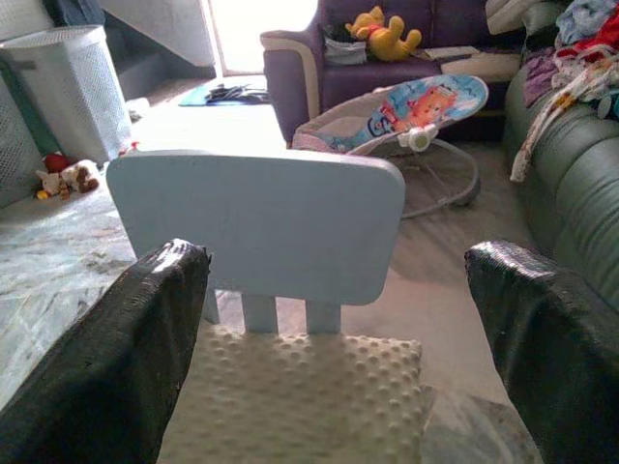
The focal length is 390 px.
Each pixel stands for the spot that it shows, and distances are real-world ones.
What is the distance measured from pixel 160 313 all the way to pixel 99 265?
143.3cm

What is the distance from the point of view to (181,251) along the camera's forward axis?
86 millimetres

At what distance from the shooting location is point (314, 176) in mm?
445

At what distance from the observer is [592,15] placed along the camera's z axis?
1121 mm

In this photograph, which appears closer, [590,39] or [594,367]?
[594,367]

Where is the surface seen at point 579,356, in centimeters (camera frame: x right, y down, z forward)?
(4.3, 2.1, 6.4)

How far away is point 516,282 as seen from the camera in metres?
0.080

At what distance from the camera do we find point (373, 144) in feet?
4.120

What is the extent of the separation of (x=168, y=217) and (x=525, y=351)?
490 mm

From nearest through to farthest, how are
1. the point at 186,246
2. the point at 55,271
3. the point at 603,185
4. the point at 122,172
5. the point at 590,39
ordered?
the point at 186,246
the point at 122,172
the point at 603,185
the point at 590,39
the point at 55,271

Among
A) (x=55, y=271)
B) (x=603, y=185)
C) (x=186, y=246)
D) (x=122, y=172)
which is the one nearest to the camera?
(x=186, y=246)

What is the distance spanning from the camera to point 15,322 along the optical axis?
1.154m

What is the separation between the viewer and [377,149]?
51.03 inches

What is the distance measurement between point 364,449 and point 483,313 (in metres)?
0.383

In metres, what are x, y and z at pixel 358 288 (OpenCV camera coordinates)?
(0.059, 0.078, 0.498)

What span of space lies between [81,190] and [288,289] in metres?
1.555

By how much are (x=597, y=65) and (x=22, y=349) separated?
168.0 cm

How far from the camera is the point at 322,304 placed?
53.0 cm

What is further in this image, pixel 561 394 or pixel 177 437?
pixel 177 437

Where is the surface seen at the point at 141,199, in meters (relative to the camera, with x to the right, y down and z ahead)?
(-0.218, -0.034, 0.509)

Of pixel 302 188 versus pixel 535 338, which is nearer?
pixel 535 338

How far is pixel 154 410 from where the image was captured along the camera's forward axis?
0.071 metres

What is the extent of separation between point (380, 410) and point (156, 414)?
42.5cm
